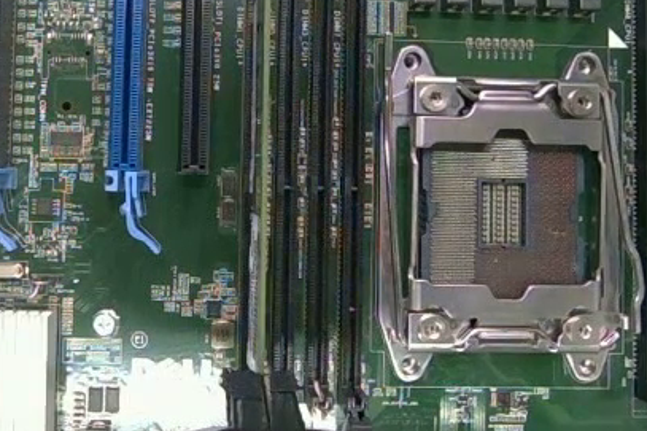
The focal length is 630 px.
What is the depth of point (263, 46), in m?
0.196
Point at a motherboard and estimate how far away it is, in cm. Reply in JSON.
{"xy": [148, 83], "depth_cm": 19.6}
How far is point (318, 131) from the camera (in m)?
0.195
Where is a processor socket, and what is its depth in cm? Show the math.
Pixel: (515, 245)
Opposite edges: (509, 80), (509, 350)
Size in pixels = 350 - 80 = 270 px
Actual size ≈ 8.4 cm
Depth = focal length * actual size / size in pixels = 630 * 8.4 / 270 = 19.6 cm
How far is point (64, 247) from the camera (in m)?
0.192
